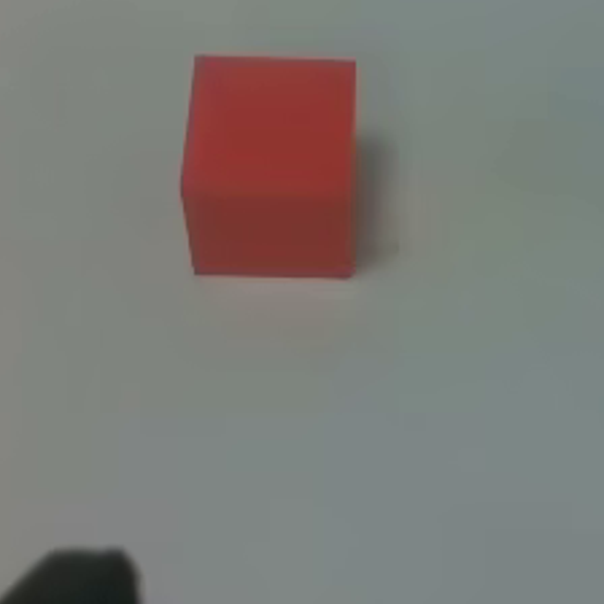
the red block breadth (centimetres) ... 3.9
